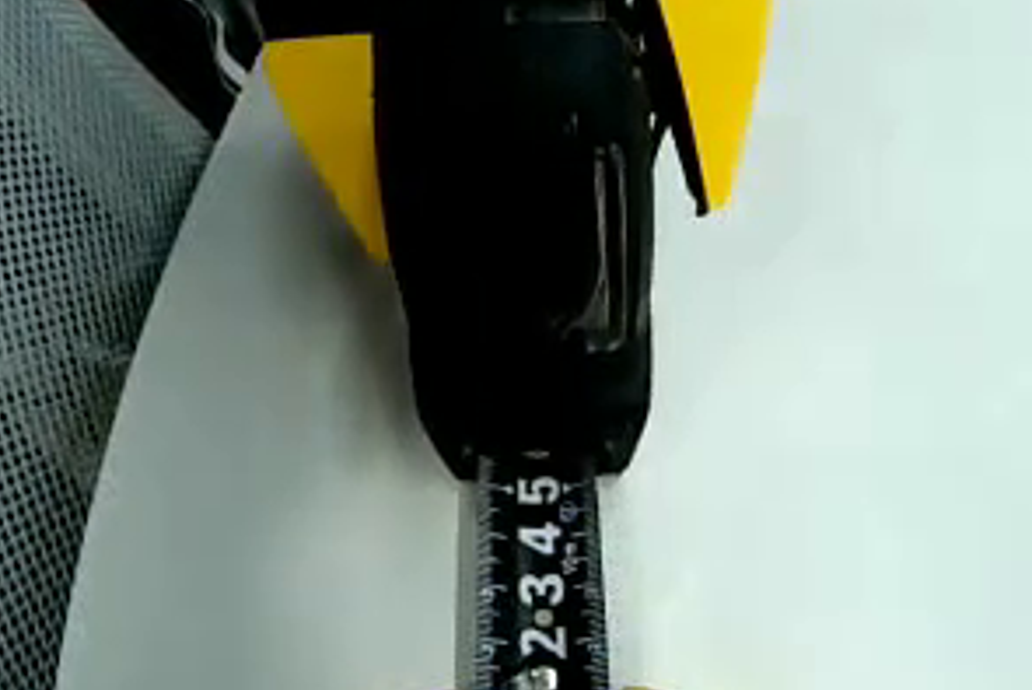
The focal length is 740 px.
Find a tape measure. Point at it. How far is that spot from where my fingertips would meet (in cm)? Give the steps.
Where the fingertips would meet: at (562, 667), depth ~ 12.5 cm
Tape measure: at (540, 562), depth ~ 12.7 cm
Ahead = object depth - fingertip depth = 12.7 - 12.5 = 0.2 cm
Right of the fingertips ~ -0.4 cm
Down from the fingertips ~ -2.0 cm
Distance = sqrt(ahead**2 + right**2 + down**2) = sqrt(0.2**2 + (-0.4)**2 + (-2.0)**2) = 2.0 cm
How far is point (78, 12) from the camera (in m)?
0.204
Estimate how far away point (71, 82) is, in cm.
20.1
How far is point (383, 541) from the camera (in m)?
0.144
